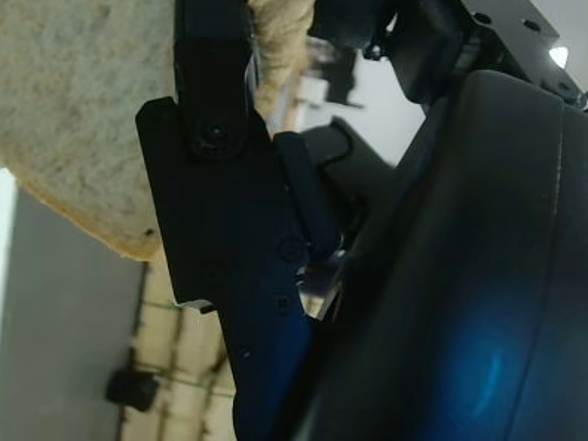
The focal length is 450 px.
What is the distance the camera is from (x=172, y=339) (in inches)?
96.72

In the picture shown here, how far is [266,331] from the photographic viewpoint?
0.076 meters

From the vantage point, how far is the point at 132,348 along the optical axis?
2407 millimetres

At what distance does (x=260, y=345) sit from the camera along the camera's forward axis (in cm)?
7.6

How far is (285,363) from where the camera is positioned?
75mm
